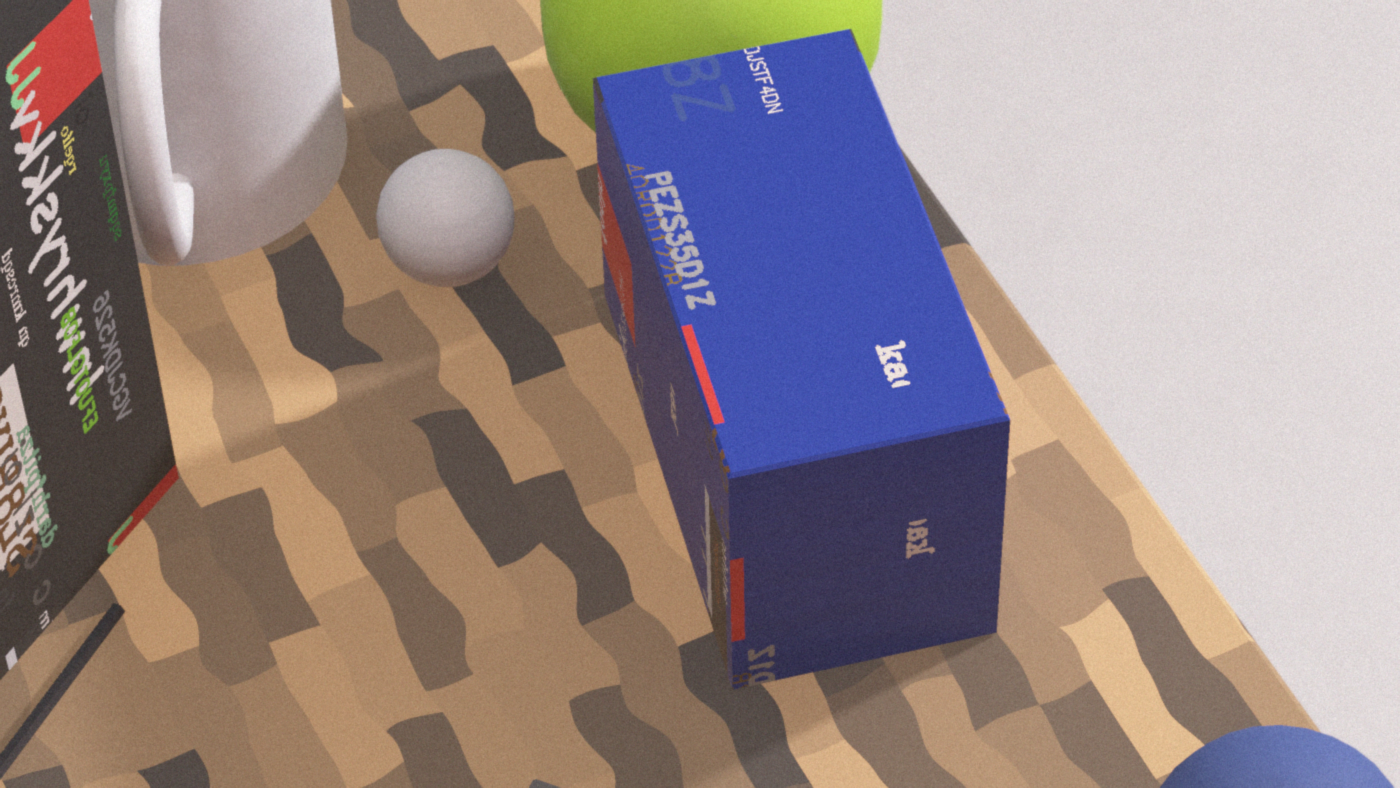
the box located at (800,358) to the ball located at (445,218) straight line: 13cm.
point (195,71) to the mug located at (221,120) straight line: 2cm.
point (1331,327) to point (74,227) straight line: 136cm.
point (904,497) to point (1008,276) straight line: 131cm.
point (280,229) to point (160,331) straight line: 4cm.
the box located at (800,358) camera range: 81cm.
